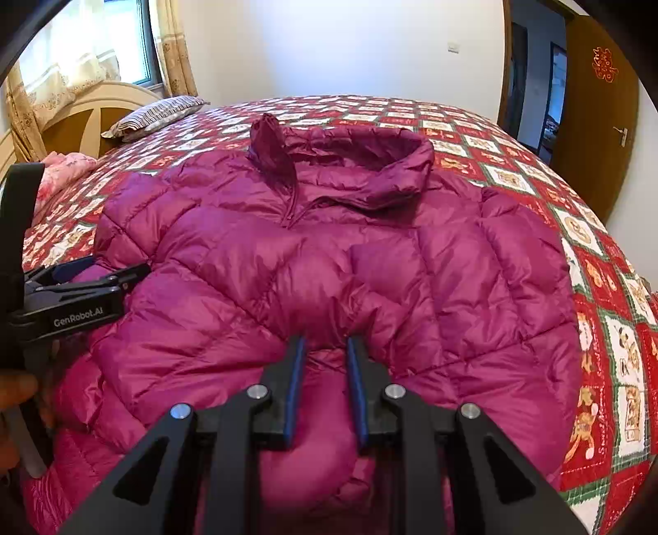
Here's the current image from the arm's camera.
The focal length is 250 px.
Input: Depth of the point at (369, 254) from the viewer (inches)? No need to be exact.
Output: Roughly 6 in from the viewpoint.
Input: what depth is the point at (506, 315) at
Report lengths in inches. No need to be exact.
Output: About 4 in from the camera.
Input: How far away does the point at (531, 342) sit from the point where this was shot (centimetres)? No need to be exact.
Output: Looks like 9 cm.
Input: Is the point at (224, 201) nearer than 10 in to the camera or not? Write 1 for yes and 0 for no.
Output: 1
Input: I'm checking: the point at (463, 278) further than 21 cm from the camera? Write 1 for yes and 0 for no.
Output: 0
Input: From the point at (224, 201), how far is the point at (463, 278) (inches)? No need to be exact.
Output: Roughly 8 in.
